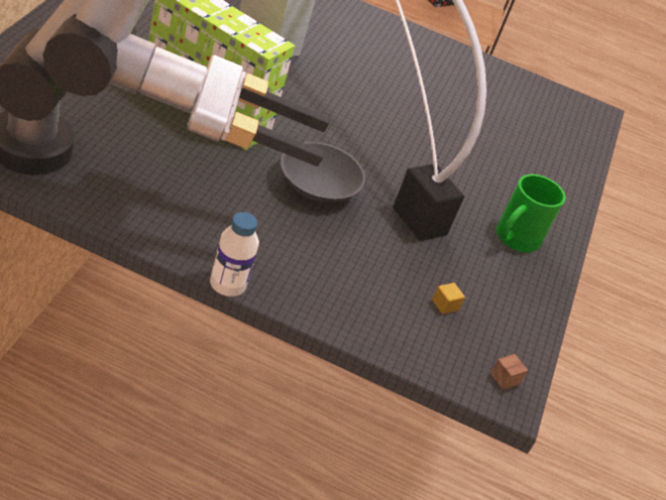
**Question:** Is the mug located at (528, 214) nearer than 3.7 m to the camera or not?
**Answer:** Yes

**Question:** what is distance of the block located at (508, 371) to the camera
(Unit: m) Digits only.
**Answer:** 1.33

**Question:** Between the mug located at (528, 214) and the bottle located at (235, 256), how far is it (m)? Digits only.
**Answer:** 0.46

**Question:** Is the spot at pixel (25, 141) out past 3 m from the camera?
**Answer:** No

